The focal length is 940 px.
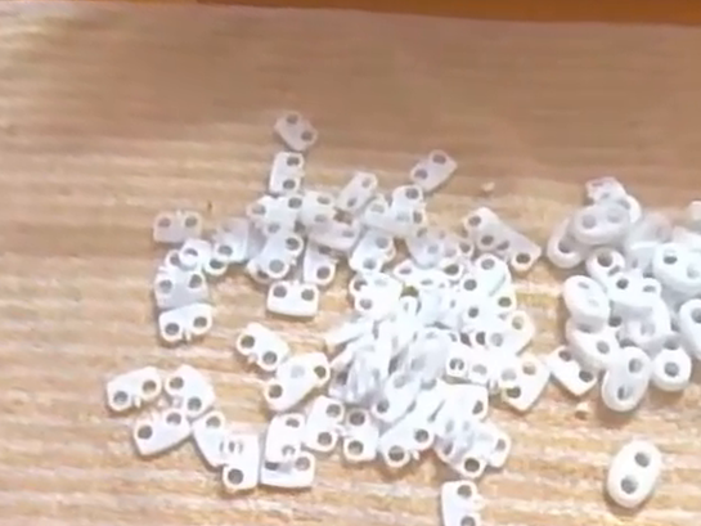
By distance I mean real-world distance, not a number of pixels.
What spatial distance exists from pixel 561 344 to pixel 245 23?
0.610 ft

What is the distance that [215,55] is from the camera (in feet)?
1.276

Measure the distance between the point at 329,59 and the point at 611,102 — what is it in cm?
11.6

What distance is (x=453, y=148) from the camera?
0.367 m

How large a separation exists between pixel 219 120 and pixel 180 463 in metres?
0.137

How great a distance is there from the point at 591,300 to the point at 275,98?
0.150 metres

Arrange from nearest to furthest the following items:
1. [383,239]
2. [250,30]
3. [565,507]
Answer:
[565,507]
[383,239]
[250,30]

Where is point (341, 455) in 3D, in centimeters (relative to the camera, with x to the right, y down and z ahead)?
(-0.3, 6.6, 32.2)

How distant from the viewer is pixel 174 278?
0.350 metres

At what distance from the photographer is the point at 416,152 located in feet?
1.207

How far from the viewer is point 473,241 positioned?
0.349 meters

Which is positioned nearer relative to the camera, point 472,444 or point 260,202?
point 472,444

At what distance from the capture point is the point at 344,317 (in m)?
0.341

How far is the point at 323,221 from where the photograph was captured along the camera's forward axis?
35.5 centimetres

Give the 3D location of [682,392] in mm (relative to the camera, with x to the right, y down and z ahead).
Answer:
(116, 45, 320)

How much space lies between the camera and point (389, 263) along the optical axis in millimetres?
346

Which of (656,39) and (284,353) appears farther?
(656,39)

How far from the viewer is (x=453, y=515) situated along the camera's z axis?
310 millimetres

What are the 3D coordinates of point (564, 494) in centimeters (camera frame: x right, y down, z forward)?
(7.2, 7.8, 31.2)

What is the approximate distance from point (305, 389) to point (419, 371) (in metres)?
0.041

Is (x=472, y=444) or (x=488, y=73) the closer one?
(x=472, y=444)

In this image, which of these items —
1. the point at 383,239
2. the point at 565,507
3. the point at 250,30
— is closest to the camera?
the point at 565,507
